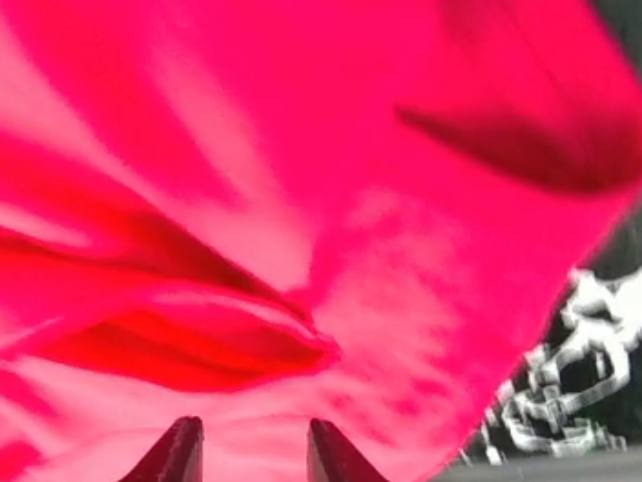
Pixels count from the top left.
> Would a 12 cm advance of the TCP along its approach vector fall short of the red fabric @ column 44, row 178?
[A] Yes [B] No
[B] No
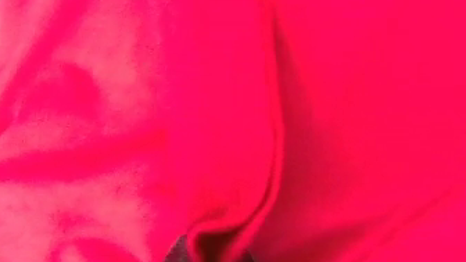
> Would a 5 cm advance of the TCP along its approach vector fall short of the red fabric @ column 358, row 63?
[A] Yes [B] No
[B] No
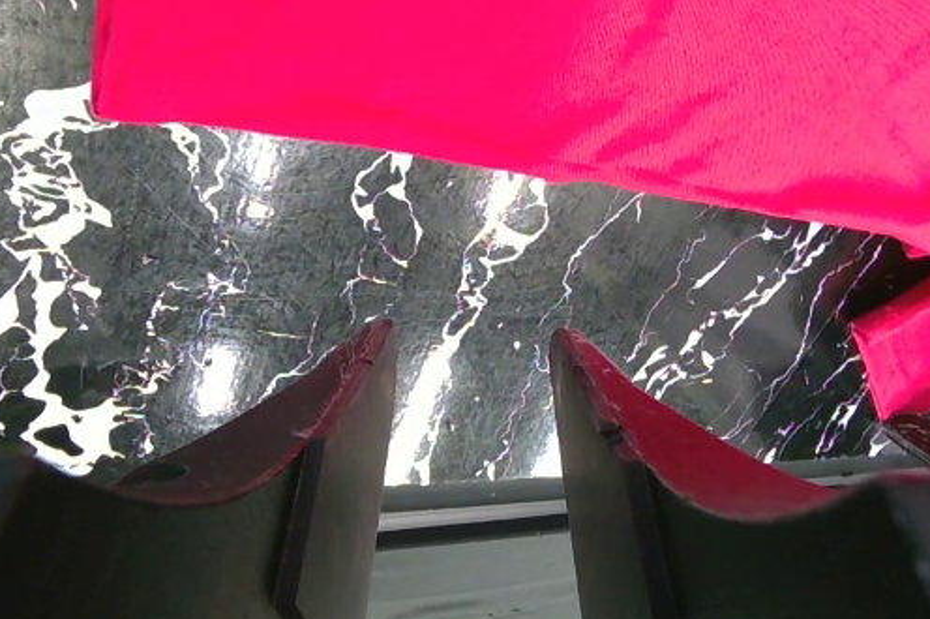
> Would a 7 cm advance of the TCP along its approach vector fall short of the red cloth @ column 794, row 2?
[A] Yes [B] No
[A] Yes
